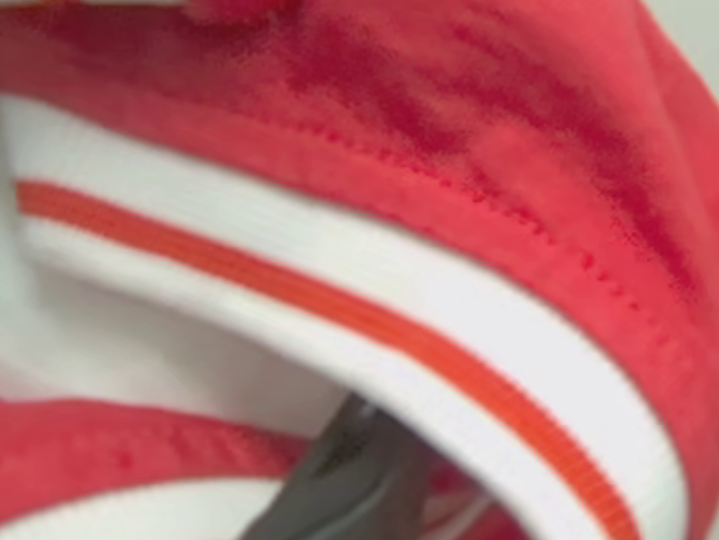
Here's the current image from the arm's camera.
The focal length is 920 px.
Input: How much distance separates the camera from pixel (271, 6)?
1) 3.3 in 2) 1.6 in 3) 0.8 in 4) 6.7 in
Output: 1) 3.3 in
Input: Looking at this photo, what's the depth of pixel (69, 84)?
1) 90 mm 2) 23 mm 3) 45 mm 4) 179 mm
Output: 1) 90 mm
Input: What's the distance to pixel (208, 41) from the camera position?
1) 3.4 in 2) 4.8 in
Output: 1) 3.4 in
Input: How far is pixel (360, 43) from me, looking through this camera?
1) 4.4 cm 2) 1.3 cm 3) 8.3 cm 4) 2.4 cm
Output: 3) 8.3 cm
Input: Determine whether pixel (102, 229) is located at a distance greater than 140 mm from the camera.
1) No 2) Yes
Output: 1) No
